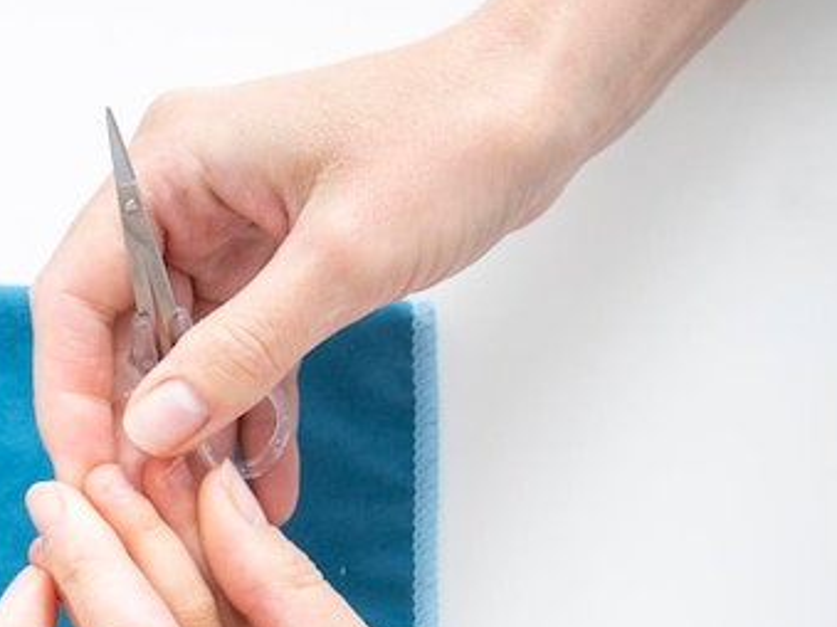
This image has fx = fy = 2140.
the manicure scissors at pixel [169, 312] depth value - 488 mm
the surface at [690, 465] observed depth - 562 mm
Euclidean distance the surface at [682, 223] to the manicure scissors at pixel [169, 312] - 161 mm
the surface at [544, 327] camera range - 565 mm
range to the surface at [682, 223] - 566 mm
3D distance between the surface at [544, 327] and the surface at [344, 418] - 59 mm
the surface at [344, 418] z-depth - 561 mm
